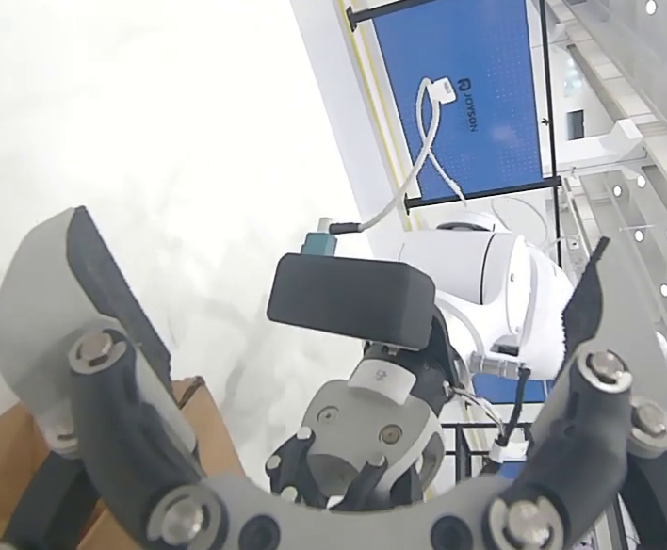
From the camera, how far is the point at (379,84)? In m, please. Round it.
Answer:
2.9 m
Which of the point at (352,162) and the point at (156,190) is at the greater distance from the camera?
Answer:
The point at (352,162)
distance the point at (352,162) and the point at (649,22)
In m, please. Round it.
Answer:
5.6 m
